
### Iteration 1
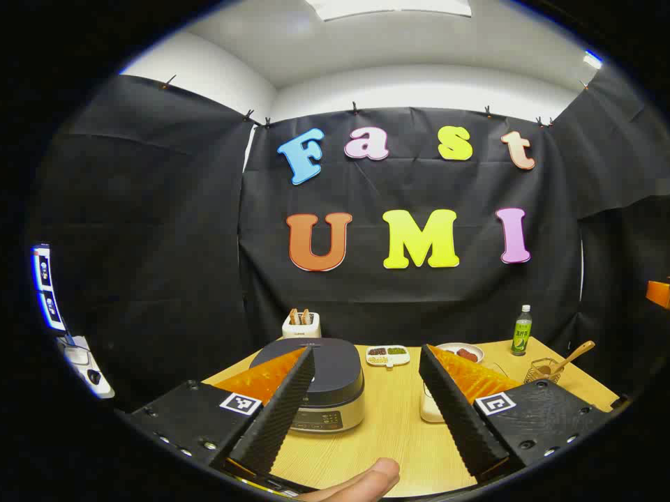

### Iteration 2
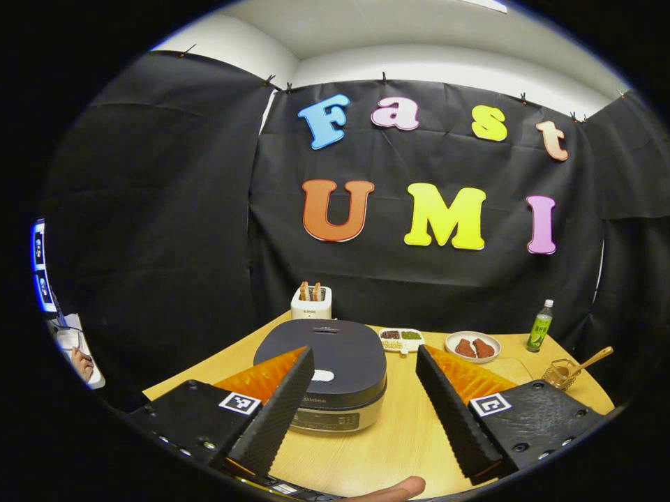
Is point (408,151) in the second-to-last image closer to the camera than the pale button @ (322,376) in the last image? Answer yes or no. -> no

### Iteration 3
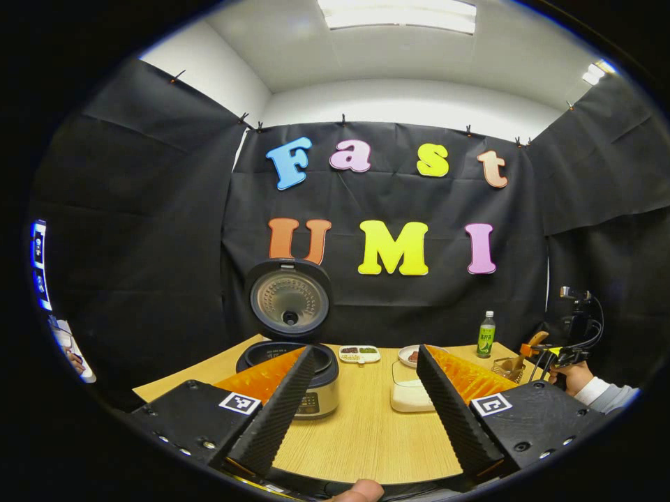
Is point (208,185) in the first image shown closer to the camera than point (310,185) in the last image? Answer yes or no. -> yes
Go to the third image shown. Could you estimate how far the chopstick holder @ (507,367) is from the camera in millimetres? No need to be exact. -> 365 millimeters
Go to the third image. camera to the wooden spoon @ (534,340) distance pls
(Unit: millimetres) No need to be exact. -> 328 millimeters
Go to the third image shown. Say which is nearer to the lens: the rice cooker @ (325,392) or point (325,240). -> the rice cooker @ (325,392)
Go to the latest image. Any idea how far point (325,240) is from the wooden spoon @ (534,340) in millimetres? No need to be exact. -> 968 millimeters
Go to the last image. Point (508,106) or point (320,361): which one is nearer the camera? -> point (320,361)
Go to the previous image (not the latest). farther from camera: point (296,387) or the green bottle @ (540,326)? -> the green bottle @ (540,326)
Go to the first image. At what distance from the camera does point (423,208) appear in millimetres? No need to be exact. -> 944 millimeters
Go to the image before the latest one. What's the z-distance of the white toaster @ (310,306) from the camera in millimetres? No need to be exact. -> 633 millimeters
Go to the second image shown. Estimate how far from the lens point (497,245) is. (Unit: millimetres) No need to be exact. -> 753 millimeters
